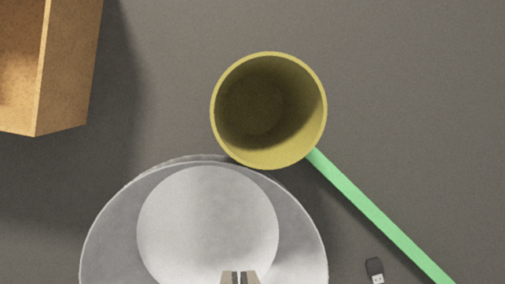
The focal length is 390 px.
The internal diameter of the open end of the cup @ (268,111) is 8 cm.
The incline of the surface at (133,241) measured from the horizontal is 62 deg.
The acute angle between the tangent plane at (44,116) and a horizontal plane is 90 deg.
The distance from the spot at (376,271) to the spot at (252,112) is 23 cm.
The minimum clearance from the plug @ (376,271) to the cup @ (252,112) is 19 cm.
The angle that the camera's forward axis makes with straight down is 9 deg.
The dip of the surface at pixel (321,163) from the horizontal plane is 0 deg.
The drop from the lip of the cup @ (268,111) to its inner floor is 13 cm.
